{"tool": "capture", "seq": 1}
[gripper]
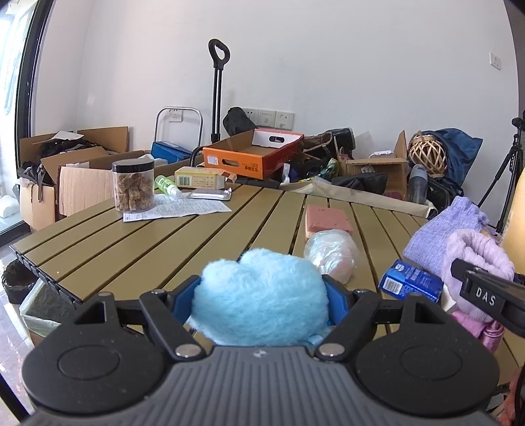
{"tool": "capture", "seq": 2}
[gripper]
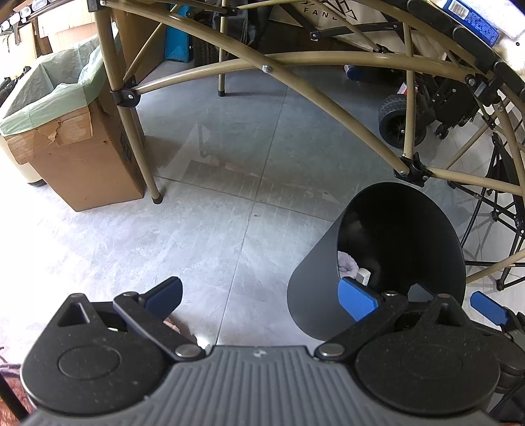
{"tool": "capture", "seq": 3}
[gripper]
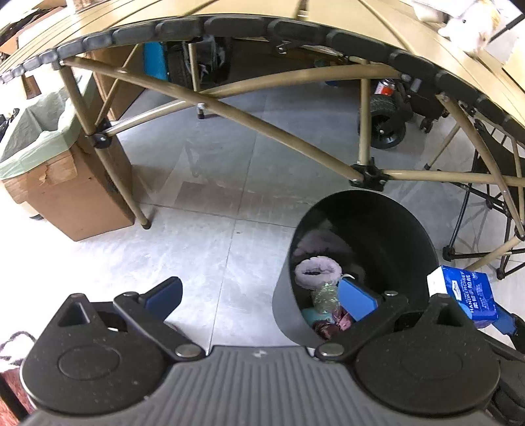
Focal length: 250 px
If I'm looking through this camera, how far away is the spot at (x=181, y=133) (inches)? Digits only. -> 29.0
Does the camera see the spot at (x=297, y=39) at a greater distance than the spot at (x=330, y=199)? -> No.
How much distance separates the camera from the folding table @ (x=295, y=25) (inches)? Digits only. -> 3.5
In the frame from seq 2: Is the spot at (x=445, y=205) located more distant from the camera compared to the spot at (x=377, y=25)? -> Yes.
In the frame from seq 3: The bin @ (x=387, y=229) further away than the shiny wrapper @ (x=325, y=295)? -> No.
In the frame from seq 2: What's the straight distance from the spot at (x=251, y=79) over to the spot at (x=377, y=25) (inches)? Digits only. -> 19.1
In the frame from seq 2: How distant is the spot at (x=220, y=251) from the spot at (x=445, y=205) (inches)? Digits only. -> 28.9
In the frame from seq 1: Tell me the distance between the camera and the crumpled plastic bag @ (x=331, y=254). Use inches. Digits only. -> 10.0
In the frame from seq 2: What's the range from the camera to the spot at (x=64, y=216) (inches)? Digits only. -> 19.4
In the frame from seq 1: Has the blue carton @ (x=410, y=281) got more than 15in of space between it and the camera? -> No.
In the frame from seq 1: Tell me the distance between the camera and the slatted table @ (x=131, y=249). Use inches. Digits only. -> 11.9
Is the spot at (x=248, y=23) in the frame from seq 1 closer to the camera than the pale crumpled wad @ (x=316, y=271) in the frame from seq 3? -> No.
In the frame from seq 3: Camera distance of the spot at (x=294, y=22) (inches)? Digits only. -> 3.5
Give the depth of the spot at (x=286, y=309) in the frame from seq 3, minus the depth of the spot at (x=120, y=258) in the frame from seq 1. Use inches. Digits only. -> 1.9
